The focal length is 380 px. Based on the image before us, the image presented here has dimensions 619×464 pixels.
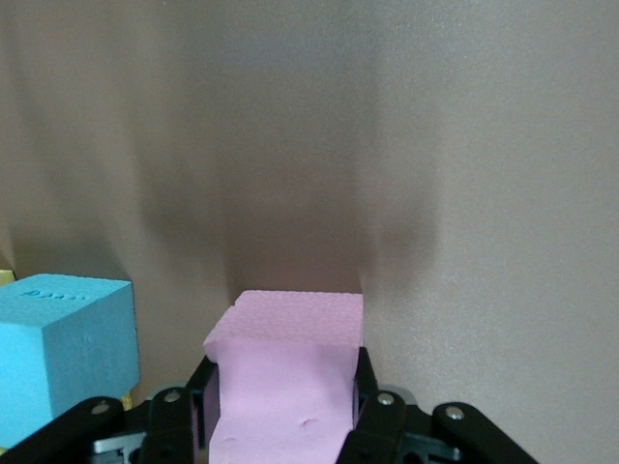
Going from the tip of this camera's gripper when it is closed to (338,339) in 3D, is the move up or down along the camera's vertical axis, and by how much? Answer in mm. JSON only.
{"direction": "up", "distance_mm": 26}

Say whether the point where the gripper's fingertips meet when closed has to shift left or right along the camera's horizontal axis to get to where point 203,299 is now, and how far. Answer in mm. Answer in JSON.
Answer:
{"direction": "left", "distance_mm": 47}

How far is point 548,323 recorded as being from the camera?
0.17 m

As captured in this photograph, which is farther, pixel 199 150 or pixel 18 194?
pixel 18 194

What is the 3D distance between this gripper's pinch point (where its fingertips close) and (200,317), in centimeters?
6.4

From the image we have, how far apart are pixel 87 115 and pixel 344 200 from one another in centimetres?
13.7

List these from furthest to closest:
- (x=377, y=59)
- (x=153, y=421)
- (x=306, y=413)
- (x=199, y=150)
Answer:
(x=199, y=150) → (x=377, y=59) → (x=306, y=413) → (x=153, y=421)

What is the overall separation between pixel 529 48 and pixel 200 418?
0.19 m

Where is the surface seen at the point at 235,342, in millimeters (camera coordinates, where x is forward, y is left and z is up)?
(131, 27, -37)

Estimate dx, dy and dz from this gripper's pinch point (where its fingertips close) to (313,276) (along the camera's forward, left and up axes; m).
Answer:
(0.022, -0.011, 0.042)

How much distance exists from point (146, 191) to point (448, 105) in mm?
151

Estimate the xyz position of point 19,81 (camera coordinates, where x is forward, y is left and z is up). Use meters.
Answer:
(0.191, 0.150, 0.079)

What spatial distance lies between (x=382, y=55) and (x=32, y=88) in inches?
6.95

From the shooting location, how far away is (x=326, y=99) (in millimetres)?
169

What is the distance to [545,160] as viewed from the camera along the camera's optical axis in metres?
0.16

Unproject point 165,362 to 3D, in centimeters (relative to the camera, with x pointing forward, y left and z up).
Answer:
(21.0, 8.3, -7.1)

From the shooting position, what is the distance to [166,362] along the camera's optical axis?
21.0cm

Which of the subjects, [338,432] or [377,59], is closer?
[338,432]

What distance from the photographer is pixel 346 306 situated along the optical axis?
16.5 cm

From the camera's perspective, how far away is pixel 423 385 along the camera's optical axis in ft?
0.62

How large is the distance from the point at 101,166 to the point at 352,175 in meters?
0.13

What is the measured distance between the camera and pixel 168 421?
101mm

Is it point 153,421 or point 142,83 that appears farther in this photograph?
point 142,83

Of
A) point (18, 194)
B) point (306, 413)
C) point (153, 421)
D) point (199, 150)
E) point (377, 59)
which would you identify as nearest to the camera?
point (153, 421)

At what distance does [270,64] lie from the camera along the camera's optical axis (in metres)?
0.17

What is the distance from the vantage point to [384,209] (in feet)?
0.57

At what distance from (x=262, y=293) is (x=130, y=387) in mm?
99
